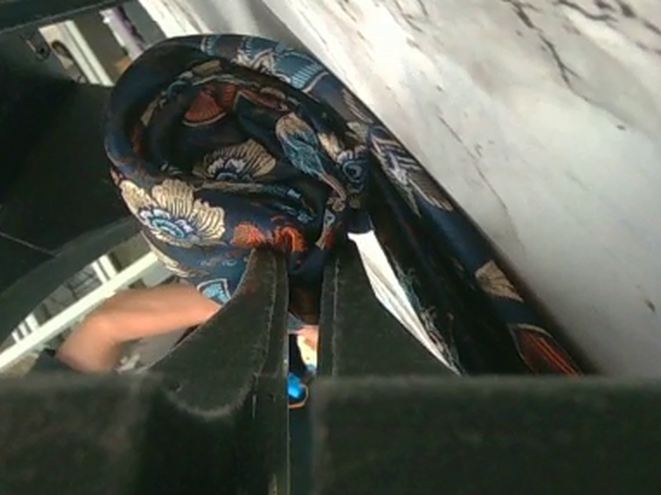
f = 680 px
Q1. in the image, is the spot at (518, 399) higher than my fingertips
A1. no

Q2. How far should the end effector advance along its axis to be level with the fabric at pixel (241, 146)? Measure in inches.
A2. 0.4 inches

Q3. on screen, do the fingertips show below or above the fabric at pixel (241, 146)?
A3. below

